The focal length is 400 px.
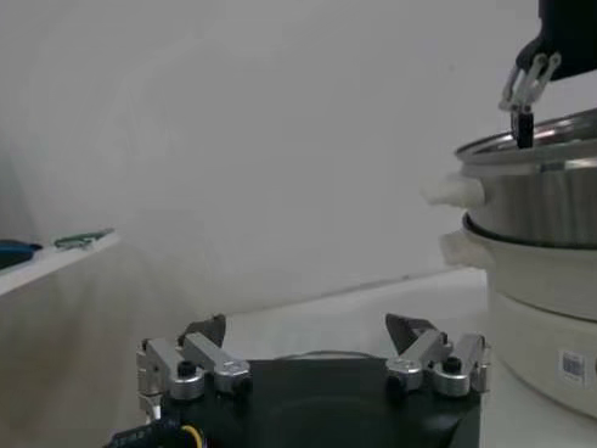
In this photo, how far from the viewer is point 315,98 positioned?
0.66 metres

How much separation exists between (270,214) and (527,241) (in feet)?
1.50

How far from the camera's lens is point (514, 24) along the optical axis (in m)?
0.61

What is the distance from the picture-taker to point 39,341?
810 millimetres

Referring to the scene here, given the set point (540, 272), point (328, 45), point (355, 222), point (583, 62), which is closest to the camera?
point (540, 272)

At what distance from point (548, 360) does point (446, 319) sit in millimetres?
215

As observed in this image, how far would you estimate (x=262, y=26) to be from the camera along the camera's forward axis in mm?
645

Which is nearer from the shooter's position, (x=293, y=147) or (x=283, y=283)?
(x=293, y=147)

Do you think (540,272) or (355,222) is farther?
(355,222)

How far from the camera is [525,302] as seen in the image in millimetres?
337

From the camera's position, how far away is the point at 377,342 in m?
0.52

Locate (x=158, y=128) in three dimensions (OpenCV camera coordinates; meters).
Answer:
(-0.247, -0.168, 0.697)

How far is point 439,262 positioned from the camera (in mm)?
697

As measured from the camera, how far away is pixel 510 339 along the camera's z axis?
1.208 feet

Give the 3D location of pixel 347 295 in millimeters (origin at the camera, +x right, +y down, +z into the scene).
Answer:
(84, 124, 700)

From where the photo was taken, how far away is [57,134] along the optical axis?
2.353 ft

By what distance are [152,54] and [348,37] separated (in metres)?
0.33

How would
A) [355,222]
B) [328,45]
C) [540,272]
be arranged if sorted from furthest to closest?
[355,222], [328,45], [540,272]

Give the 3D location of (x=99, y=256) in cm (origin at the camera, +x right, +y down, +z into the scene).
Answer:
(-38.7, 6.2, 75.9)

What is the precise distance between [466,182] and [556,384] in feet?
0.59

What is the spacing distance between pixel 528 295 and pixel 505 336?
0.215 ft

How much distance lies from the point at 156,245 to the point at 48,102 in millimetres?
322
